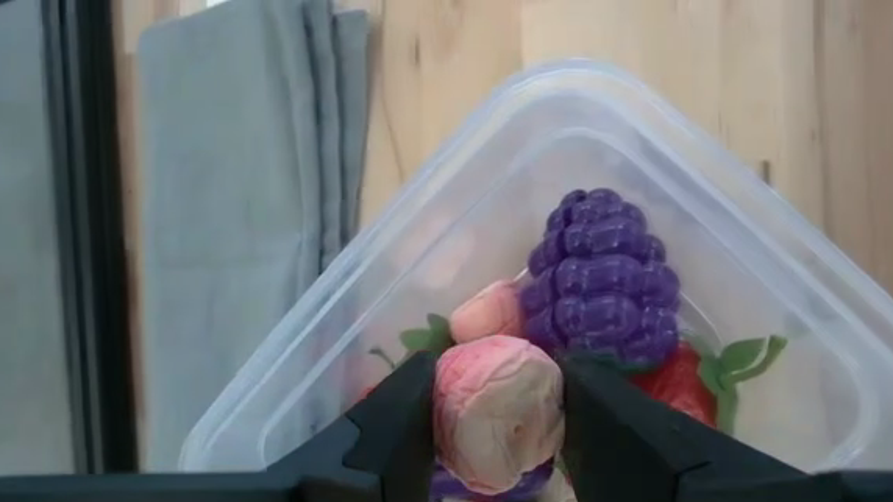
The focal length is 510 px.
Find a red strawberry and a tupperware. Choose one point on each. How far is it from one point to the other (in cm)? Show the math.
Red strawberry: at (672, 384), depth: about 15.1 cm
Tupperware: at (751, 248), depth: about 17.1 cm
Offset across the image: about 5.6 cm
Depth offset = 17.1 - 15.1 = 2.0 cm
Distance = sqrt(offset across the image^2 + depth offset^2) = sqrt(5.6^2 + 2.0^2) = 5.9 cm
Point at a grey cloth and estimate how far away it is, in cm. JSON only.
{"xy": [245, 203], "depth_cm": 23.2}
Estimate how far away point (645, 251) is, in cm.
15.0
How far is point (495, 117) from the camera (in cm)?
11.5
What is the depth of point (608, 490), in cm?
7.7
